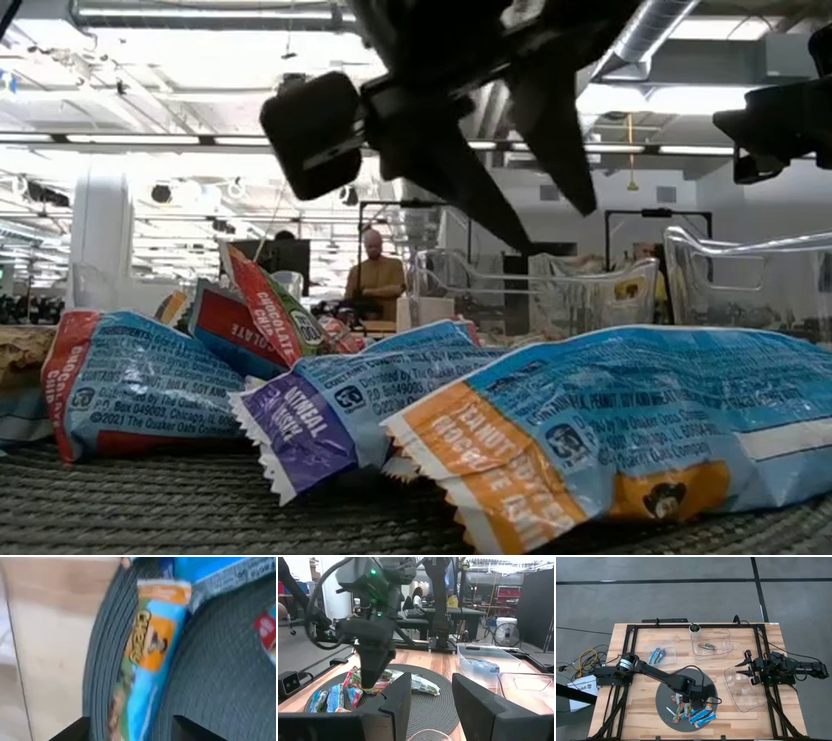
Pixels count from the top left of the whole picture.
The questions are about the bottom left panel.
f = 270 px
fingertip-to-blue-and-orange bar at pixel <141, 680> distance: 5.1 cm
